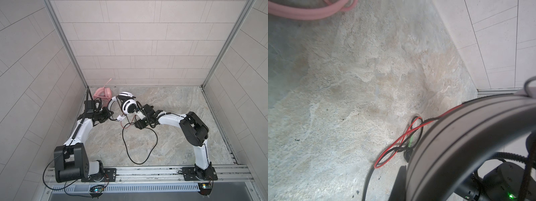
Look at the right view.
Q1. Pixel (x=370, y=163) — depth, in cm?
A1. 22.2 centimeters from the camera.

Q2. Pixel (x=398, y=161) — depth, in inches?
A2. I'd say 10.7 inches.

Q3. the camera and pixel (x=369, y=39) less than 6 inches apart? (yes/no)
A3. no

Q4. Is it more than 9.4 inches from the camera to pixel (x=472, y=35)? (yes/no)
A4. yes

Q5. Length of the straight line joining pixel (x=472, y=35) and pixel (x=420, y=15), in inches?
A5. About 11.1 inches apart.

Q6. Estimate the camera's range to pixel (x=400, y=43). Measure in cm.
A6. It's about 27.1 centimeters away.

